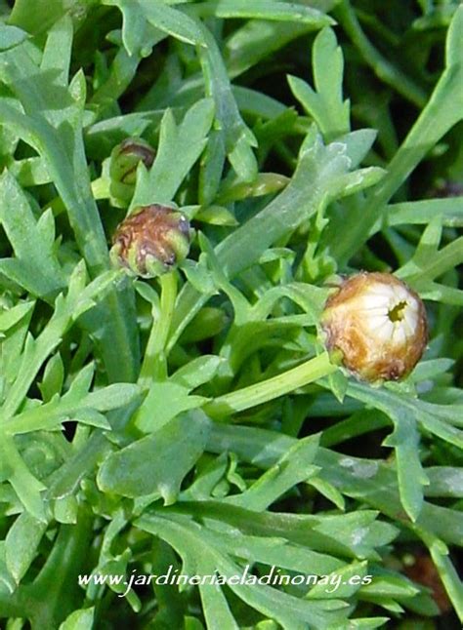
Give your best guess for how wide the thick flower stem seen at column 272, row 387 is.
0.2 centimeters
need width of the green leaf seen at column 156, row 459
0.6 centimeters
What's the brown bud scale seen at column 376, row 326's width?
1.0 centimeters
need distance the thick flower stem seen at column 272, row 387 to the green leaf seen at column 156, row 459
1.3 centimeters
